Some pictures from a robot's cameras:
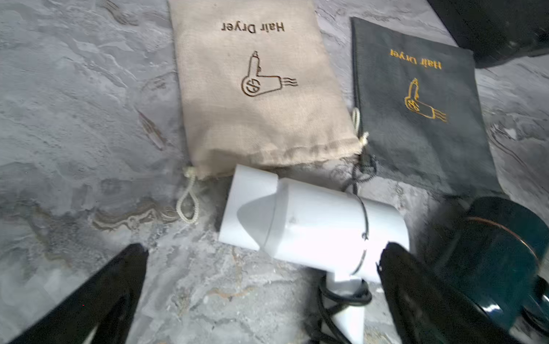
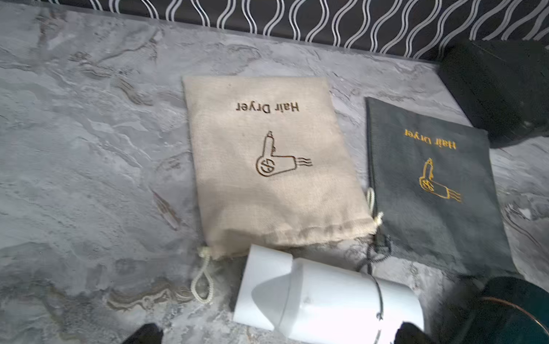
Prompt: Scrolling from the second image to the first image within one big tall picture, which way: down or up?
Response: down

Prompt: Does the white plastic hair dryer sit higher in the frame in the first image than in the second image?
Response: yes

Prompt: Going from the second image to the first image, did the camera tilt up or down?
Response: down

